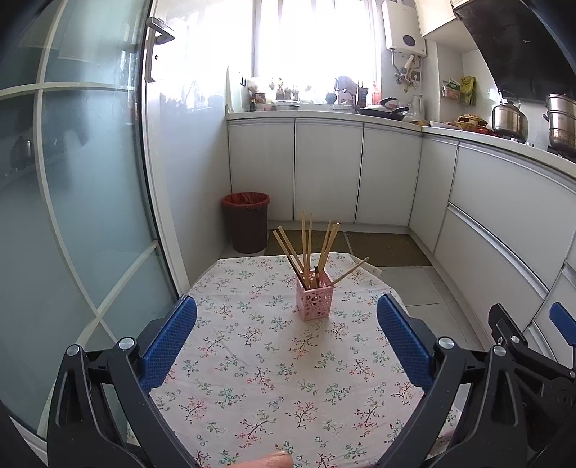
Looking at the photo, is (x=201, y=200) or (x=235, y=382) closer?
(x=235, y=382)

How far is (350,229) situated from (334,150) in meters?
0.548

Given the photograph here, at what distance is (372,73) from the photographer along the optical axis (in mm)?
1437

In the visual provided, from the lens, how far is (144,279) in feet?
1.425

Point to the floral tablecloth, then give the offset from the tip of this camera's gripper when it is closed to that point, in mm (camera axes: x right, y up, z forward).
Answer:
(251,377), offset (-71, -246, 239)

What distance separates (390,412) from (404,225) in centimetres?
135.6

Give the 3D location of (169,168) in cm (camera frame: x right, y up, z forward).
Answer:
(-41.1, 23.2, 67.2)

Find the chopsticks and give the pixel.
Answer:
[306, 248]

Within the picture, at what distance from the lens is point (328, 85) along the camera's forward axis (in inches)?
60.43

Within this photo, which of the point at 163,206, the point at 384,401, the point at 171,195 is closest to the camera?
the point at 384,401

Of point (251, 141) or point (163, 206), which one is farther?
point (251, 141)

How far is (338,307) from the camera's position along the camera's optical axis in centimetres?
54.6

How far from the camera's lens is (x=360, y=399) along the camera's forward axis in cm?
31.7

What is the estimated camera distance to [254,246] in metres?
1.261

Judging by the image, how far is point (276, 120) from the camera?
1159 mm

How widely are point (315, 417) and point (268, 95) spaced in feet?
6.445

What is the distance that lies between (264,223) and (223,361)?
0.909 metres

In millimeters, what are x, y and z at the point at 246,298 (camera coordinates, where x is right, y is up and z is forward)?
(-112, -172, 580)

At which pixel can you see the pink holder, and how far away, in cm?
(314, 297), 48.5 cm

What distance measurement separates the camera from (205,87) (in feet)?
2.678
